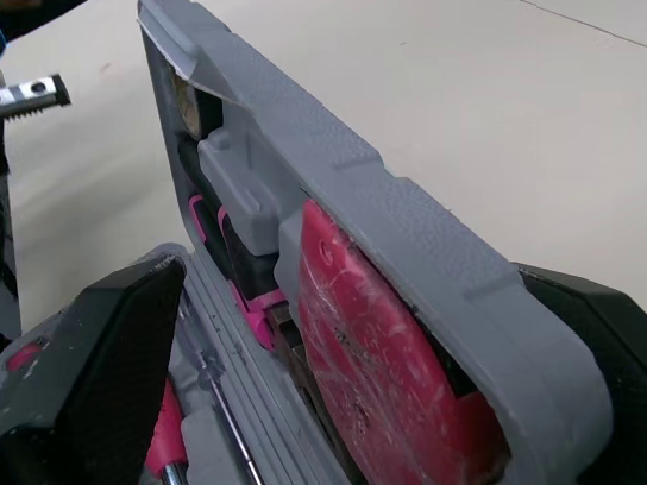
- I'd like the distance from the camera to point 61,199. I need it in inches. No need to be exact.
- Around 14in.
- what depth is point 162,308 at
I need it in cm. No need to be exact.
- I'd estimate 8cm.
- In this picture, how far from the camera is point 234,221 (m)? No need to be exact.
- Somewhere near 0.13m.
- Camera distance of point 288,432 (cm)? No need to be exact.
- I'd estimate 18cm.
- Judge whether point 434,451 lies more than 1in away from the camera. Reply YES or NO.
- YES
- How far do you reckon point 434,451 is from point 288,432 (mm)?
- roughly 128mm
